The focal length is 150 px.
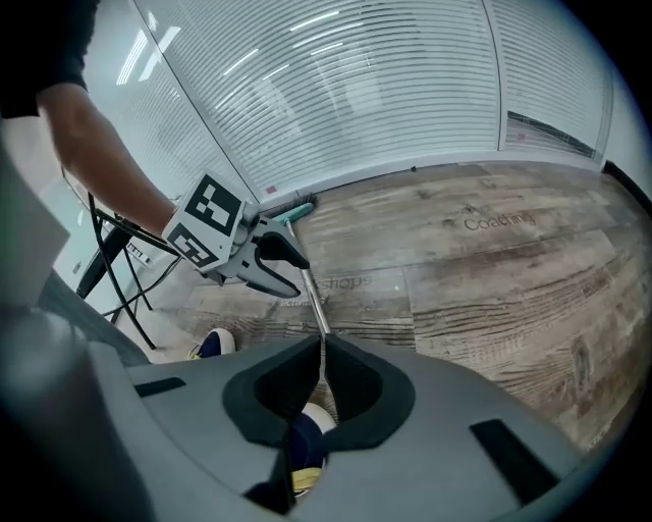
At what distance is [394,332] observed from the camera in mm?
209

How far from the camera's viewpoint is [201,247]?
0.409ft

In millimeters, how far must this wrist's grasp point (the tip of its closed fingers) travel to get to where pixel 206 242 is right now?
127

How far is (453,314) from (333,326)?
0.20 meters

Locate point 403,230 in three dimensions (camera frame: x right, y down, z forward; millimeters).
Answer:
(178, -63, 324)

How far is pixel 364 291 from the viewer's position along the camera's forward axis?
0.896ft

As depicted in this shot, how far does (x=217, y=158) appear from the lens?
54.0 cm

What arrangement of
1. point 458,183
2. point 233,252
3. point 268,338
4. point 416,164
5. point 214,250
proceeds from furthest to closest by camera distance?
point 416,164
point 458,183
point 268,338
point 233,252
point 214,250

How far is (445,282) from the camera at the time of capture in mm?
220

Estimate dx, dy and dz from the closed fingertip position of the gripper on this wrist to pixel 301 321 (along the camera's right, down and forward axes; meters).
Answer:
(-0.040, 0.069, 0.176)

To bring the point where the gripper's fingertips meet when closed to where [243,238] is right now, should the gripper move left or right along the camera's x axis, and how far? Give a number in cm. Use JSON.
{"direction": "left", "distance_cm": 9.5}

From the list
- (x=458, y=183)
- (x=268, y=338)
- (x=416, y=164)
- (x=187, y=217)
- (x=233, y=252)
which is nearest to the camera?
(x=187, y=217)

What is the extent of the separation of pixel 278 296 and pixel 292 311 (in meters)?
0.10

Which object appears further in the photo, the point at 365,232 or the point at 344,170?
the point at 344,170

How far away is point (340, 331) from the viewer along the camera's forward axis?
24.2cm

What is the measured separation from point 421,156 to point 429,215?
1.072ft

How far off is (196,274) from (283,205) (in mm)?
560

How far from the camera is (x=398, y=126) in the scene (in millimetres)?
408

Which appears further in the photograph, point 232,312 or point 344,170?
point 344,170

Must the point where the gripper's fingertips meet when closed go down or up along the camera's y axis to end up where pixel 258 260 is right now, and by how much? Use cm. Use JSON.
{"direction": "up", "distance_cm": 5.0}

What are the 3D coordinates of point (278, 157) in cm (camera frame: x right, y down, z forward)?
(-19.4, -42.0, 55.9)

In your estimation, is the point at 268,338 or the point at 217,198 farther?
the point at 268,338

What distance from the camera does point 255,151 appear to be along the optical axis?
541 mm

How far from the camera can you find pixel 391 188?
454 mm

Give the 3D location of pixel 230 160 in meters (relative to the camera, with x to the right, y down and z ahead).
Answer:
(-0.424, -0.440, 0.558)

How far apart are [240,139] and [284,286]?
0.68 m

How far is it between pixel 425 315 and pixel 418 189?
0.38 m
